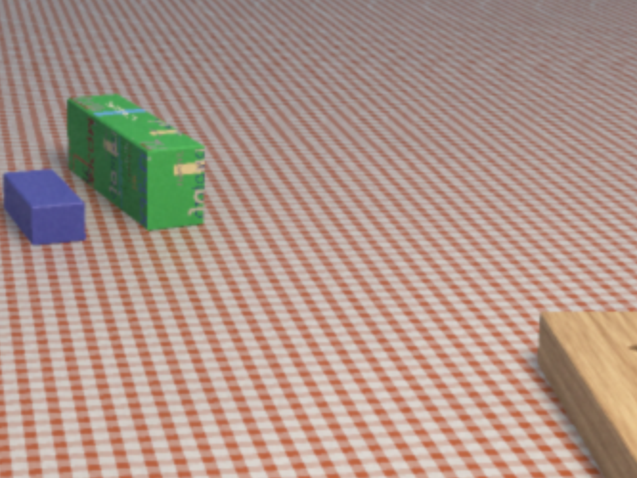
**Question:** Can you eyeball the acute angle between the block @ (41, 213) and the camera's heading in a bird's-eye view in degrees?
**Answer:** 23 degrees

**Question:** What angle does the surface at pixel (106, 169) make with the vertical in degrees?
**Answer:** 0 degrees

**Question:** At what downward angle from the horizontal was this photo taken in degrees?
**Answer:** 18 degrees

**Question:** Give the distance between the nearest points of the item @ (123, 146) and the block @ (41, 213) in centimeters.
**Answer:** 2.3 cm

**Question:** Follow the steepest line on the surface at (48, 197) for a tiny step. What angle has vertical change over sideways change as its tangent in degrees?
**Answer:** 2 degrees

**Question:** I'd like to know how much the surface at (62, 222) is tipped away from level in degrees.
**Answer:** 90 degrees

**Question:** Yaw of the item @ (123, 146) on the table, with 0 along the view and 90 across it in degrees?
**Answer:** 28 degrees

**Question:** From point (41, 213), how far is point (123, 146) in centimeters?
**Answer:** 5.6 cm

